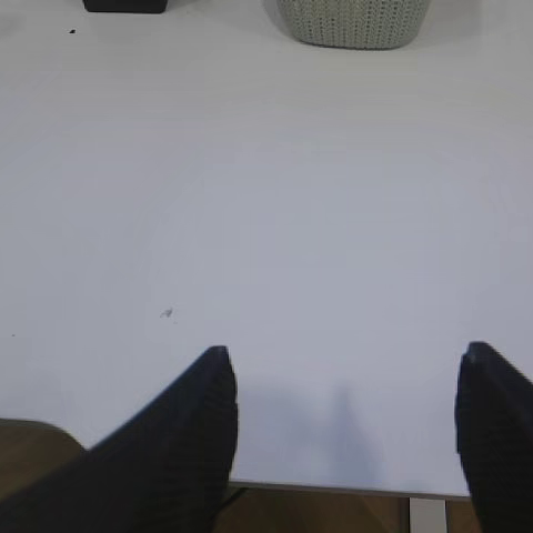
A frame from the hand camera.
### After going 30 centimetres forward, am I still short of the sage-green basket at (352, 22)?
yes

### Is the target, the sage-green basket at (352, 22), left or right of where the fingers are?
Right.

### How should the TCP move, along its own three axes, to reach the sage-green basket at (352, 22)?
1.6 centimetres to the right, 5.3 centimetres up and 40.6 centimetres forward.

